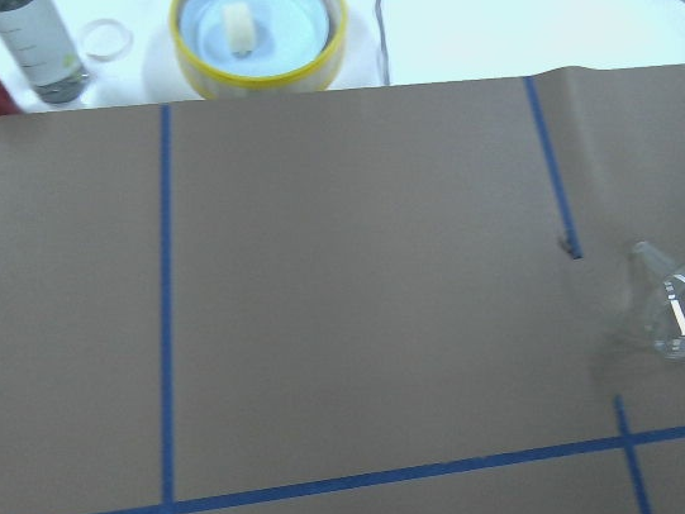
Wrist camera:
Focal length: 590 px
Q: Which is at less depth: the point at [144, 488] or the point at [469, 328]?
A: The point at [144, 488].
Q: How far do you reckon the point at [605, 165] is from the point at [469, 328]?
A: 8.8 in.
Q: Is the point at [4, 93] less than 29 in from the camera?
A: Yes.
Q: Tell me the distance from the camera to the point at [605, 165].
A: 23.7 in.
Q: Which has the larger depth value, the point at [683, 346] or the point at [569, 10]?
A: The point at [569, 10].
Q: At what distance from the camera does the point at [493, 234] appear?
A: 22.9 in.
